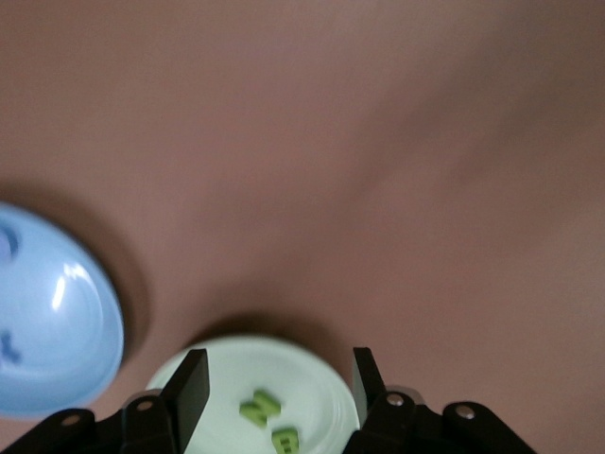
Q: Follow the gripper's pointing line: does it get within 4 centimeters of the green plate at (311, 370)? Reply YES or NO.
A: NO
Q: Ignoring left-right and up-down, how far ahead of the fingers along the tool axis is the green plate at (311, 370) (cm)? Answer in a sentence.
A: The approach depth from the fingertips to the green plate at (311, 370) is about 15 centimeters.
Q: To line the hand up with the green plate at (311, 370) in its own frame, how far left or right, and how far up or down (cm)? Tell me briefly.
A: You'd move 2 centimeters to the right and 9 centimeters down.
